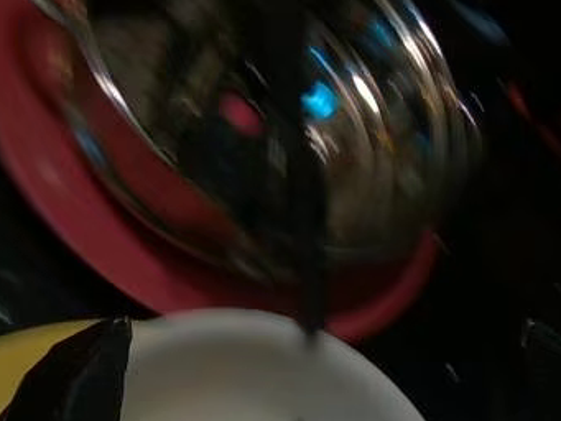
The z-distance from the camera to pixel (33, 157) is 8 inches.
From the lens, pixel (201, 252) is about 8 inches away.
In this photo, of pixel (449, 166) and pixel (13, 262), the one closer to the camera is pixel (13, 262).
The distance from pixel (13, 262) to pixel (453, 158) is 7 inches.
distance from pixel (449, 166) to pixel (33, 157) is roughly 6 inches
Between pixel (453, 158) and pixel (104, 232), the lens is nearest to pixel (104, 232).
